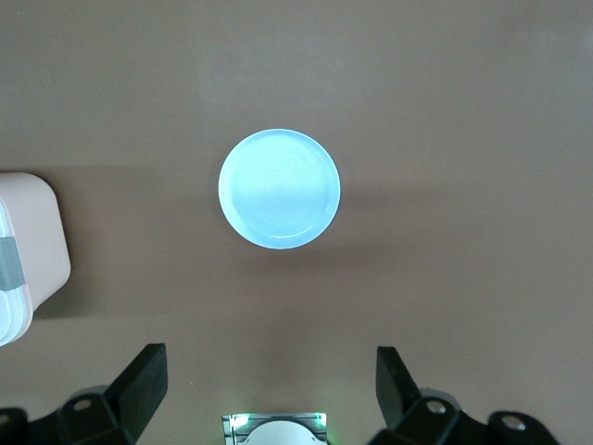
Tell me if point (x=107, y=269) is nearer to the camera than 1000 mm.
yes
Tell me if point (x=181, y=378) is nearer to the camera than 300 mm.
no
Tell me if point (x=251, y=80) is nearer to the camera than 300 mm.
no
Tell me if point (x=484, y=165) is nearer to the camera than 200 mm.
no
Tell me if point (x=87, y=370) is nearer to the camera than 300 mm.
no
Tell me if point (x=510, y=272) is nearer to the camera than 900 mm.
yes
What's the distance to point (x=577, y=410) from the camera position? No need to be exact.
roughly 673 mm
